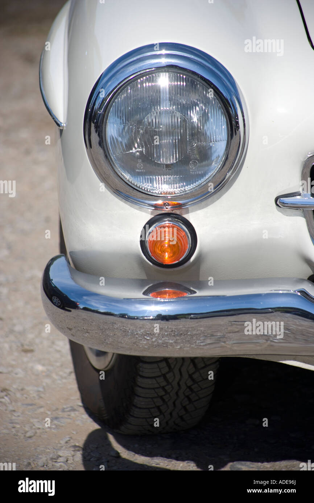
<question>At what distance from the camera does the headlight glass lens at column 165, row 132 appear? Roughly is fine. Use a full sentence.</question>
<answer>In camera coordinates, the headlight glass lens at column 165, row 132 has a depth of 968 mm.</answer>
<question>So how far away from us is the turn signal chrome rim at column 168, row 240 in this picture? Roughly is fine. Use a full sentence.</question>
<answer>The camera is separated from the turn signal chrome rim at column 168, row 240 by 990 mm.</answer>
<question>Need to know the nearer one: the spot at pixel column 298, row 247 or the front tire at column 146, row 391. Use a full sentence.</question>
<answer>Of the spot at pixel column 298, row 247 and the front tire at column 146, row 391, the shallower in depth is the spot at pixel column 298, row 247.</answer>
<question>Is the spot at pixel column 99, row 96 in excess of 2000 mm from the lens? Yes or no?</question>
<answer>no</answer>
